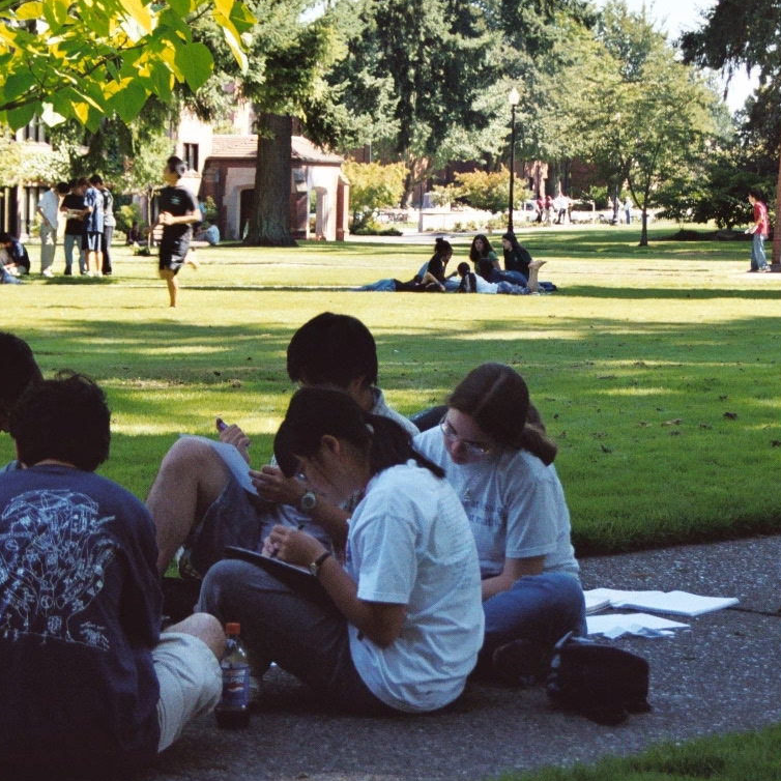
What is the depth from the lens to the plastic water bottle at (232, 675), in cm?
526.2
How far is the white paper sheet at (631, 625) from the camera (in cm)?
656.6
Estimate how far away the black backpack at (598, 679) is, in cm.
538.3
